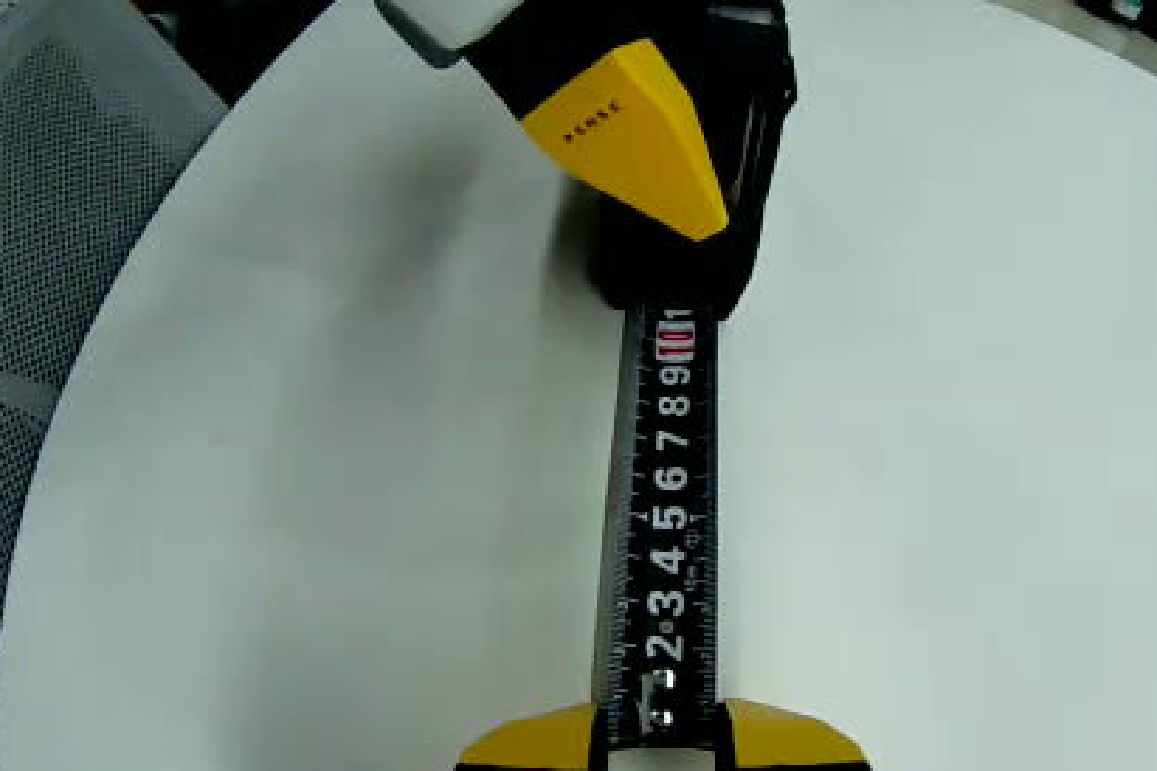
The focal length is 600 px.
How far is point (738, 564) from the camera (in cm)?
14.5
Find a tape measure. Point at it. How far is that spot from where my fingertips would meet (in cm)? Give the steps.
Where the fingertips would meet: pixel (687, 697), depth ≈ 12.5 cm
Tape measure: pixel (654, 659), depth ≈ 11.9 cm
Forward = object depth - fingertip depth = 11.9 - 12.5 = -0.6 cm
Right of the fingertips ≈ -0.7 cm
Down from the fingertips ≈ -1.2 cm
Distance = √(forward² + right² + down²) = √((-0.6)² + (-0.7)² + (-1.2)²) = 1.5 cm
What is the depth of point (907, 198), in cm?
21.2
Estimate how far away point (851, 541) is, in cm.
14.9
